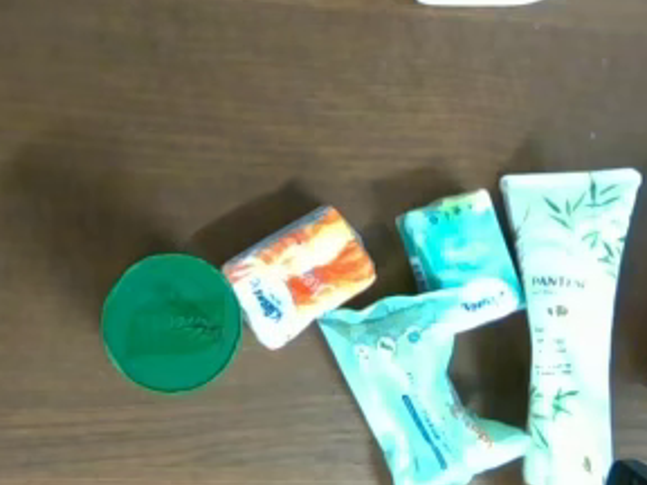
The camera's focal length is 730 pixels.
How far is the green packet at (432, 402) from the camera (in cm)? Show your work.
True size ≈ 11.1 cm
Opposite edges: (388, 300), (467, 483)
Apparent size = √((467 - 388)² + (483 - 300)²) = 199 px
Distance = focal length × true size / apparent size = 730 × 11.1 / 199 = 40.7 cm
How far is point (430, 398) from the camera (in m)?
0.397
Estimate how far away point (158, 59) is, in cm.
42.9
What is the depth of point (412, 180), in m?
0.447
